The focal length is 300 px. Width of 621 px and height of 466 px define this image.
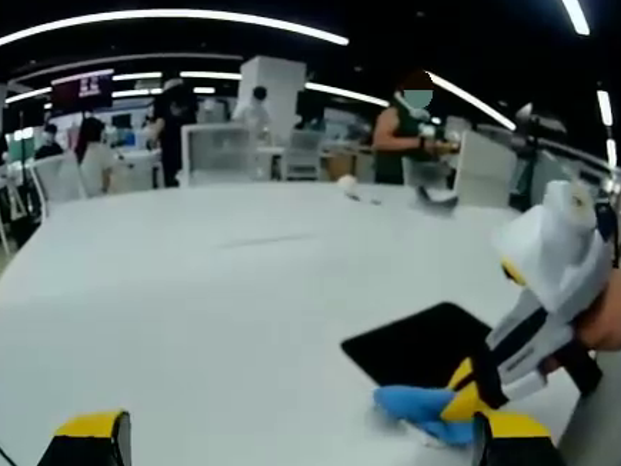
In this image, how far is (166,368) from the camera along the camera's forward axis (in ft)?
0.819

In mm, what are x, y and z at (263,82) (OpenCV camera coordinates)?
(-776, -2690, 4858)

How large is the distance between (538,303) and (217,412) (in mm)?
282

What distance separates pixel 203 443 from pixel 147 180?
109.89 inches

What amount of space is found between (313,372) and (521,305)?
206mm

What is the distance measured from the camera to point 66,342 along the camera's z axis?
0.816 ft

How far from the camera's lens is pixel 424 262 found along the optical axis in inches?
23.31

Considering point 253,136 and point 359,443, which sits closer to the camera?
point 359,443

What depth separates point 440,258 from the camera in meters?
0.631

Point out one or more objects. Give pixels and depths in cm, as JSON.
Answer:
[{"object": "bench", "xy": [206, 303], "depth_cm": 36.6}, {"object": "cloth", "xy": [420, 410], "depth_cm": 20.7}]

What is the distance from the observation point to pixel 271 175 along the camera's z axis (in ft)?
10.703

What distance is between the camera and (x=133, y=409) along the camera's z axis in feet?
0.639

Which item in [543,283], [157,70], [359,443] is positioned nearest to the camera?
[543,283]

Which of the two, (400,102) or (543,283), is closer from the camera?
(543,283)

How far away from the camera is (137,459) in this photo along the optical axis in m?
0.151

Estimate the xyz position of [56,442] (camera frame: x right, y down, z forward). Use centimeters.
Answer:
(-8.0, 6.1, 5.1)

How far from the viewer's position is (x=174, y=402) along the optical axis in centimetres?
21.3

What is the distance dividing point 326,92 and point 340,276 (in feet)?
17.831
